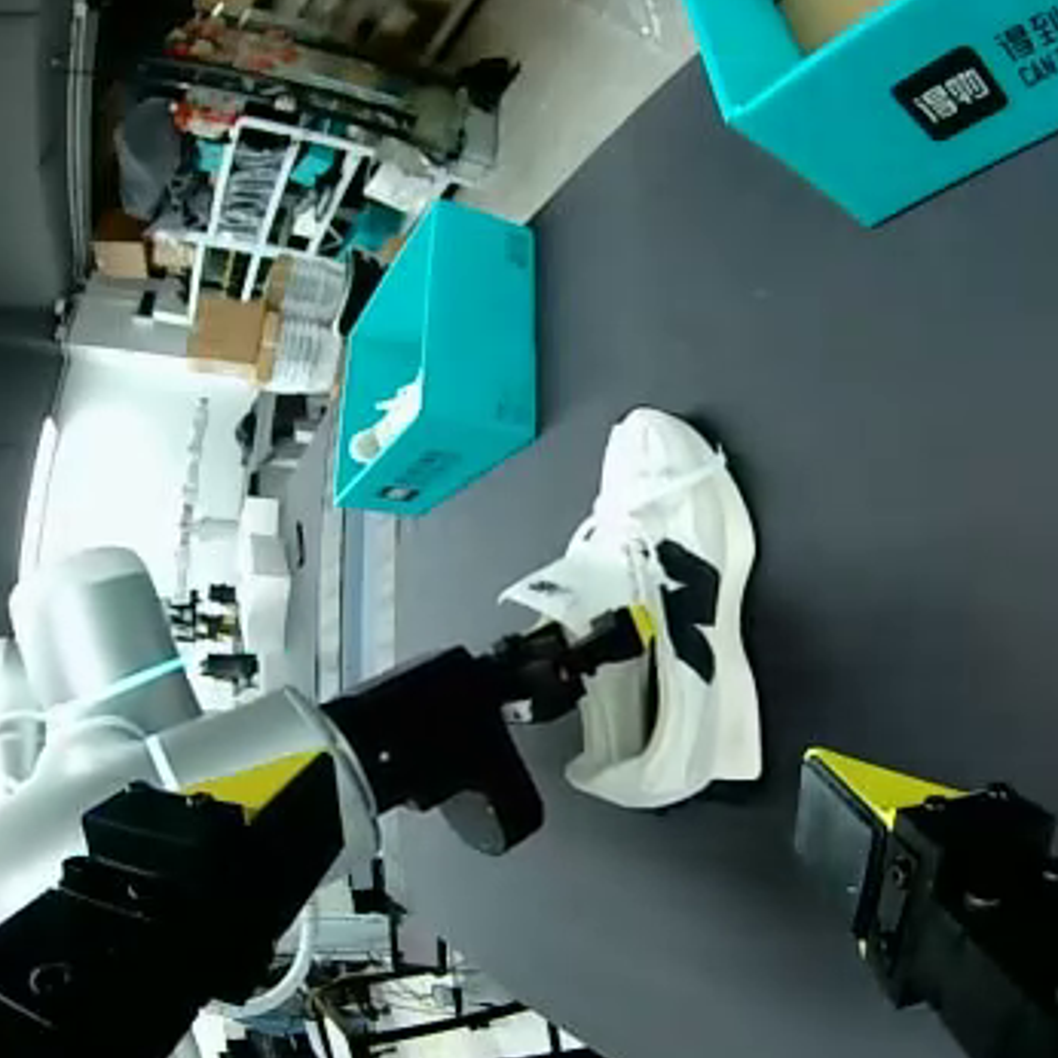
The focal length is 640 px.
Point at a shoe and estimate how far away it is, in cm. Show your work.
Pixel: (662, 551)
Opposite edges: (599, 482), (708, 784)
Size in pixels = √((708 - 599)² + (784 - 482)²) = 321 px
Actual size ≈ 22.3 cm
Distance = focal length × actual size / size in pixels = 640 × 22.3 / 321 = 44.5 cm
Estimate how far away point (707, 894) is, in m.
0.42
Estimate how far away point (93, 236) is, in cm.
343.4
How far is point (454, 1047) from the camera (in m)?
2.42
